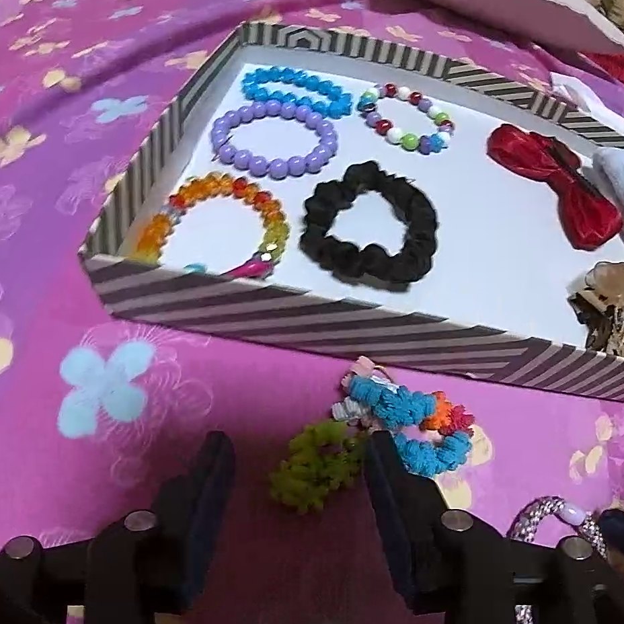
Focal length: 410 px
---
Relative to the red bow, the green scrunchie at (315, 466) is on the left in the image.
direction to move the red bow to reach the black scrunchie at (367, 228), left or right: left
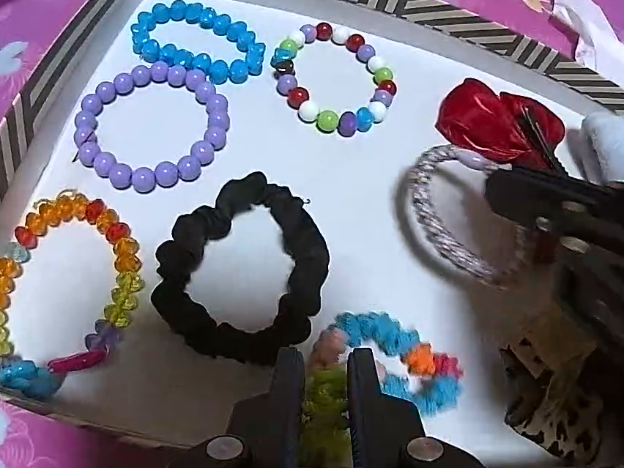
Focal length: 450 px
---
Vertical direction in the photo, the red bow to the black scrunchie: down.
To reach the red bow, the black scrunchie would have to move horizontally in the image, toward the right.
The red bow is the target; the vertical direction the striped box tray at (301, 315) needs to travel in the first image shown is up.
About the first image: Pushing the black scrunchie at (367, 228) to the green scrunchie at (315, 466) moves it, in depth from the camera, closer
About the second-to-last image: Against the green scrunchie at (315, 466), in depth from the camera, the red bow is farther.
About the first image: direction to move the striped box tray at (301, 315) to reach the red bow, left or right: right
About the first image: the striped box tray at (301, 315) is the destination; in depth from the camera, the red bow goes closer
